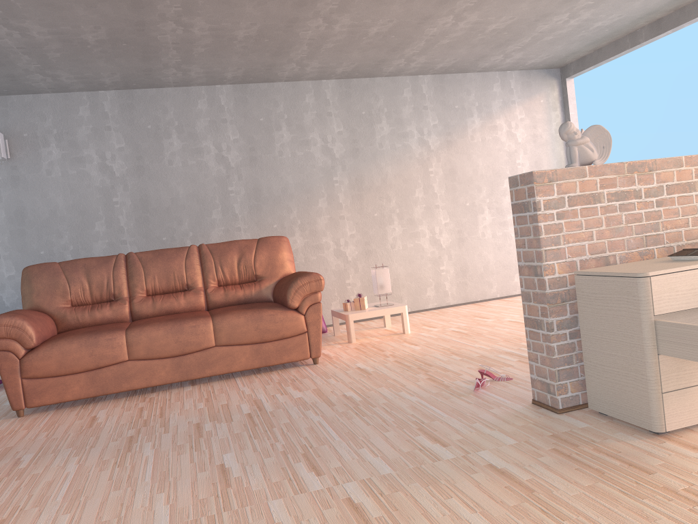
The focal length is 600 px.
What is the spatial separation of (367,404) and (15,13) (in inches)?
124

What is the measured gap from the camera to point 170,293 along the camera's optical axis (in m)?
4.69

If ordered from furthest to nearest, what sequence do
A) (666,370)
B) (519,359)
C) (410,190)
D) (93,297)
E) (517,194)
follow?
(410,190)
(93,297)
(519,359)
(517,194)
(666,370)

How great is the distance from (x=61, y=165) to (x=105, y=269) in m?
1.43

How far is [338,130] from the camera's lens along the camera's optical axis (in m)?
6.13

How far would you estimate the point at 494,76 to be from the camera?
6.60m

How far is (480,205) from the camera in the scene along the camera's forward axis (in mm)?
6558

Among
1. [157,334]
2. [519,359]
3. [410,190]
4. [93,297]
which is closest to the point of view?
[519,359]

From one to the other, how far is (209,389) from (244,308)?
65 centimetres

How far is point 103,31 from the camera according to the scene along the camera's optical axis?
4125 mm

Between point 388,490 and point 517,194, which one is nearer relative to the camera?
point 388,490

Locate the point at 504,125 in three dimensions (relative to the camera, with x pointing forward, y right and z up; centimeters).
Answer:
(663, 170, 150)

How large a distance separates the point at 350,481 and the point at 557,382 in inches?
40.9

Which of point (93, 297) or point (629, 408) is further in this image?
point (93, 297)

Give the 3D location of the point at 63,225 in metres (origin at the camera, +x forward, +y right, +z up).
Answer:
(5.44, -2.57, 0.33)

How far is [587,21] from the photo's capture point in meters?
5.23

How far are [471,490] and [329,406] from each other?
1.31 metres

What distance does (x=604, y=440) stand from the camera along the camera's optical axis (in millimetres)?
2267

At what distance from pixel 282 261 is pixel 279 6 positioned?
193cm

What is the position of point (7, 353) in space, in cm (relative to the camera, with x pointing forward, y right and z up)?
(376, -212, -57)

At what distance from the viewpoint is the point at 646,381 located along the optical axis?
2243mm

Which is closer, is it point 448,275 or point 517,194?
point 517,194

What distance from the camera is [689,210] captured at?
281 centimetres
